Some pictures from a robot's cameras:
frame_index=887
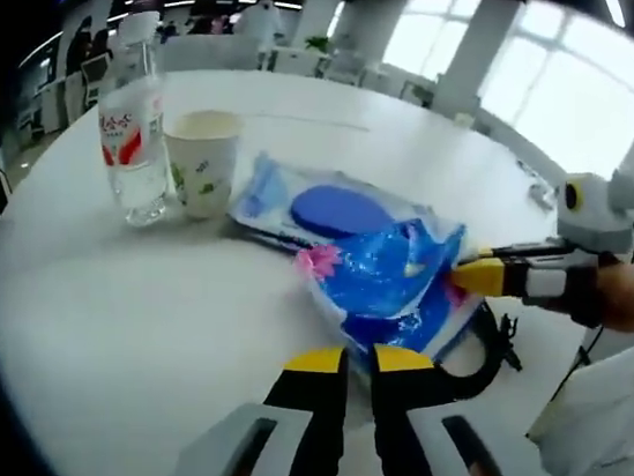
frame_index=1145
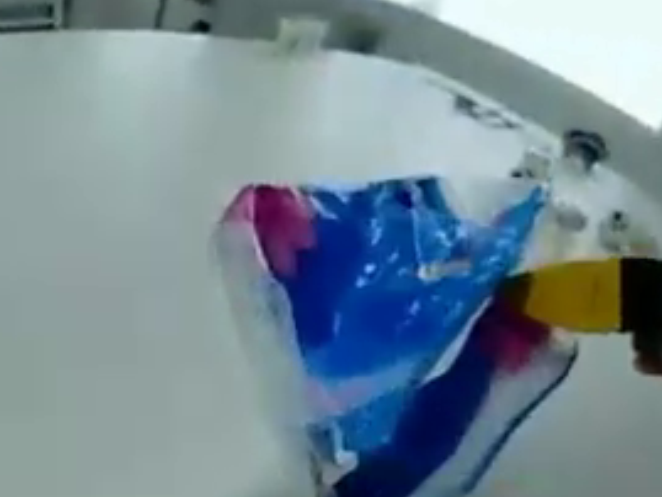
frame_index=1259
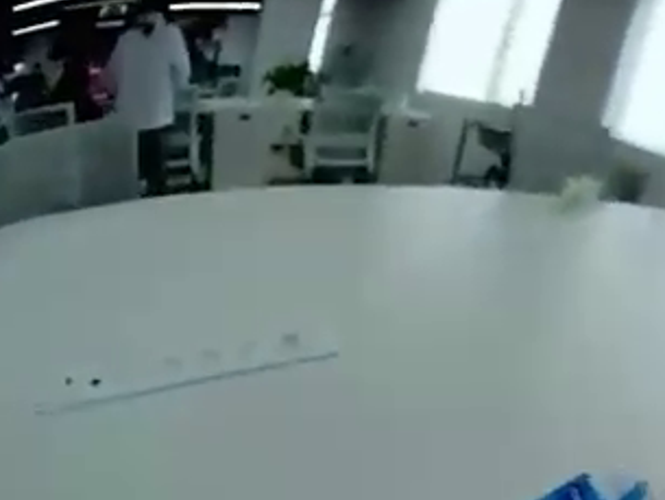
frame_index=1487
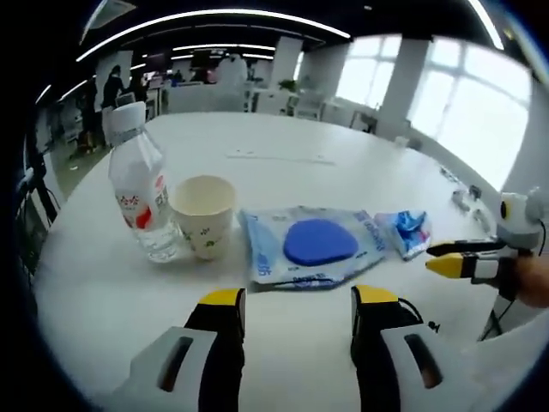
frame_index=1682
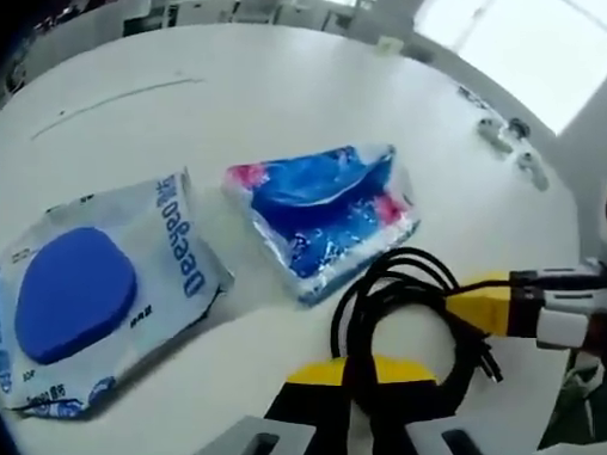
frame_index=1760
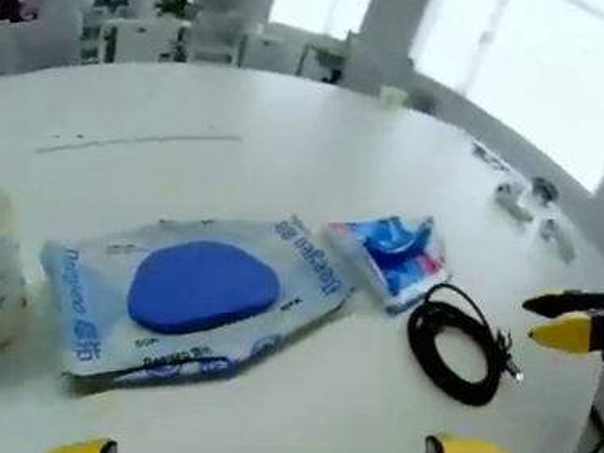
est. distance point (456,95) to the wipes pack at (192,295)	260.4 cm
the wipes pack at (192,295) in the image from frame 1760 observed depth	21.2 cm
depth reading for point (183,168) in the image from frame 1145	43.2 cm
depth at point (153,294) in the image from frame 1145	28.1 cm
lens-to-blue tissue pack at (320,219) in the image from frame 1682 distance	16.6 cm
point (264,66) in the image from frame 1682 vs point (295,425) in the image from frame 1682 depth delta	31.6 cm
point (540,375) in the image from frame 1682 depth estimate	13.3 cm
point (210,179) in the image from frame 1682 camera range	18.6 cm
